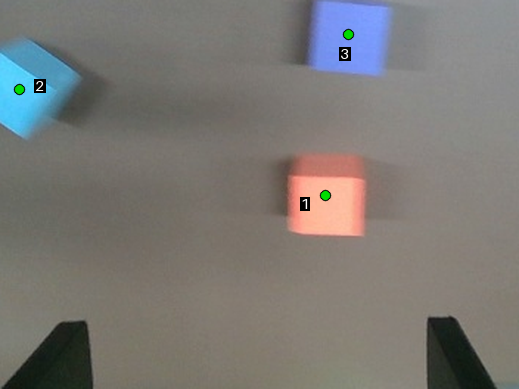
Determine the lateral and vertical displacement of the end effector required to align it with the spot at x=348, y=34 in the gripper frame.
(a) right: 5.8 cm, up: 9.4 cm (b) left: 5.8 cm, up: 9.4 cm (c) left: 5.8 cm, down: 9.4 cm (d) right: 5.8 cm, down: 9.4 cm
(a) right: 5.8 cm, up: 9.4 cm
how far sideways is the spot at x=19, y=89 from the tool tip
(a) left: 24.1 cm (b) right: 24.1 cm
(a) left: 24.1 cm
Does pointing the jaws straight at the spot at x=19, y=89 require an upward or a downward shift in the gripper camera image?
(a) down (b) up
(b) up
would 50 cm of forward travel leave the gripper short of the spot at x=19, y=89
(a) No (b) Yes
(a) No
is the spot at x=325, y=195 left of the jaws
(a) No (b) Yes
(a) No
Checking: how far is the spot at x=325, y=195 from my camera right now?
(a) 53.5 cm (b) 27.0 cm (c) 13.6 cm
(a) 53.5 cm
